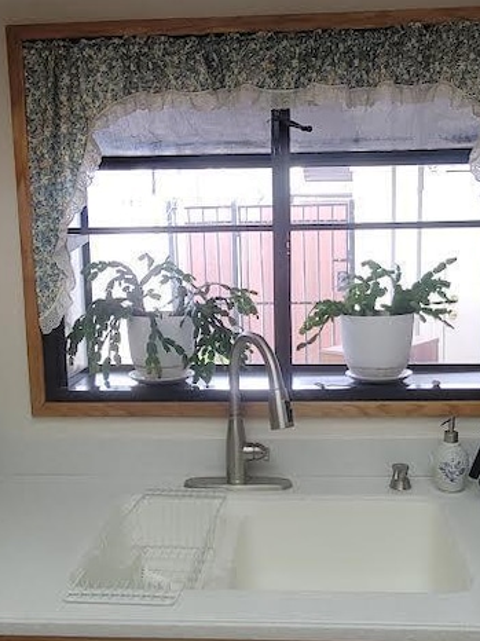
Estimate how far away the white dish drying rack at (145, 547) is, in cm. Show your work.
Endpoints: (68, 599), (223, 496)
True span: about 44.3 cm
Apparent span = sqrt((223 - 68)^2 + (599 - 496)^2) = 186 px
Focal length: about 670 px
Depth = focal length * true span / apparent span = 670 * 44.3 / 186 = 159.6 cm
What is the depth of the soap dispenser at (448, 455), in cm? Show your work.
Endpoints: (454, 417), (444, 492)
True span: about 18.8 cm
Apparent span = sqrt((454 - 444)^2 + (492 - 417)^2) = 76 px
Depth = focal length * true span / apparent span = 670 * 18.8 / 76 = 165.7 cm
